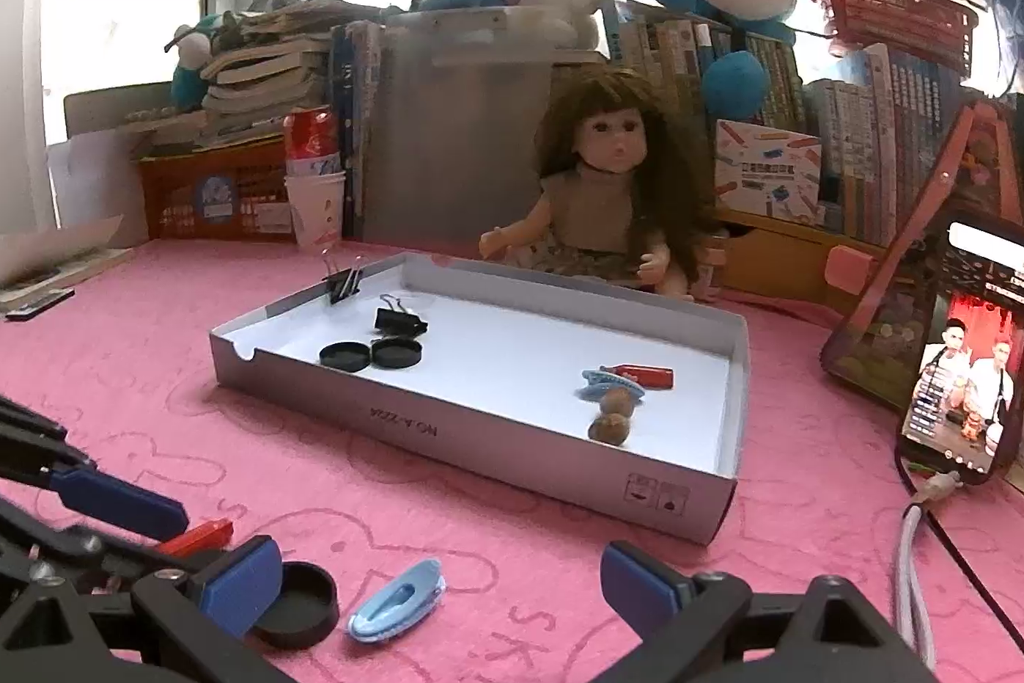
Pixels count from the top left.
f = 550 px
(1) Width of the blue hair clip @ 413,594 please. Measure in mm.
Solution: The blue hair clip @ 413,594: about 17 mm.
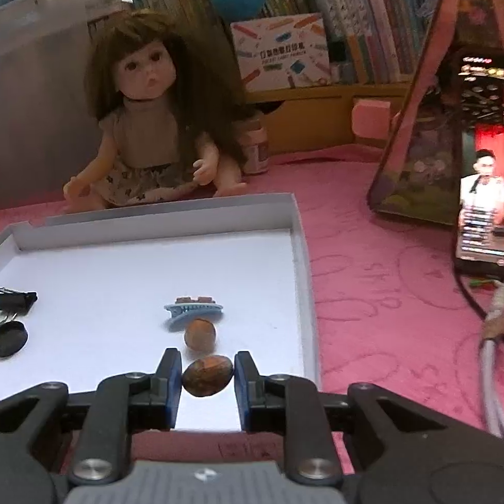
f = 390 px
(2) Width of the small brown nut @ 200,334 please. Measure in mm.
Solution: The small brown nut @ 200,334: about 19 mm.
